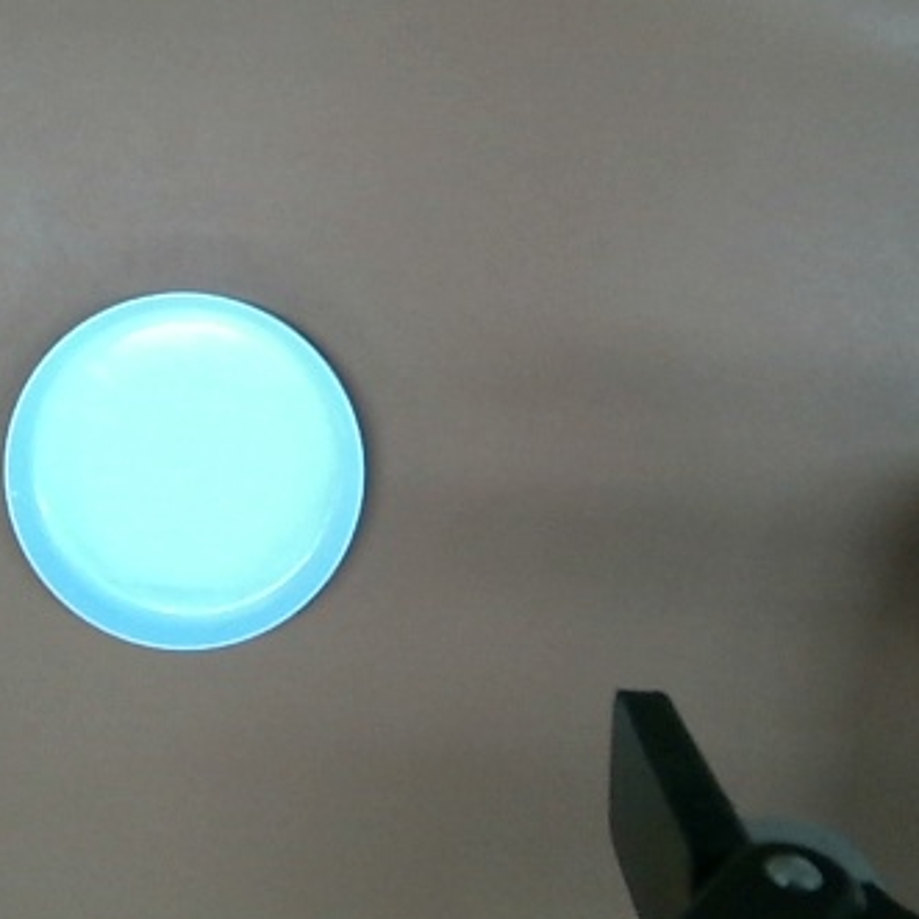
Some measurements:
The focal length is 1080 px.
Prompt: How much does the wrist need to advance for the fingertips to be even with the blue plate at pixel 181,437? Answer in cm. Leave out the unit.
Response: 40.1

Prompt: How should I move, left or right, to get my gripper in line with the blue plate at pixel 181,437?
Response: left

